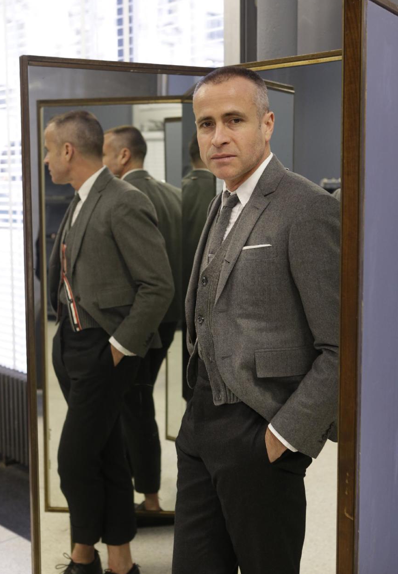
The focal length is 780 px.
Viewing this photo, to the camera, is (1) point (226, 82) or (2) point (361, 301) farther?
(1) point (226, 82)

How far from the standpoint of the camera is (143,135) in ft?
8.04

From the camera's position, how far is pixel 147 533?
2.54 metres

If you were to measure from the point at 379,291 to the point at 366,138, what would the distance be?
29 centimetres

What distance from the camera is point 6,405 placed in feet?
13.6

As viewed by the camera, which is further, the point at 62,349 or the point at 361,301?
the point at 62,349

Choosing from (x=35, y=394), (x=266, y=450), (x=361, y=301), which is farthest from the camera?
(x=35, y=394)

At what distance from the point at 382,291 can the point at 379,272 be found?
42 millimetres

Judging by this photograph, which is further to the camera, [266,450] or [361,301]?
[266,450]

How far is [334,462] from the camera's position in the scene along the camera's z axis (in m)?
1.89

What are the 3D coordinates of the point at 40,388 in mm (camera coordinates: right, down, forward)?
(-483, 311, 2374)

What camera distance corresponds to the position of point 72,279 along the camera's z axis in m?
2.37

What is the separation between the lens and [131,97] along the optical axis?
7.93ft

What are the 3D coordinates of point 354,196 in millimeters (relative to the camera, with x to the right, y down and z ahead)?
(279, -162, 1393)

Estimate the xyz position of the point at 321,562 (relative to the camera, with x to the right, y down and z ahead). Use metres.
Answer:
(0.34, 0.76, 2.14)

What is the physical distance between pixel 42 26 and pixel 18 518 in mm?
2364

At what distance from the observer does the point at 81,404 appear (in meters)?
2.43

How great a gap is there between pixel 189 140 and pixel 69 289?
0.61m

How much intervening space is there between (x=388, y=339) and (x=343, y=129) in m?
0.43

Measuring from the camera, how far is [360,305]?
142cm

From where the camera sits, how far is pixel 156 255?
2452 millimetres

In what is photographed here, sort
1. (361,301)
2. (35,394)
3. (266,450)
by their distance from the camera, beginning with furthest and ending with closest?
(35,394) > (266,450) > (361,301)

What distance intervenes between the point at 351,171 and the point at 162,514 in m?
1.58
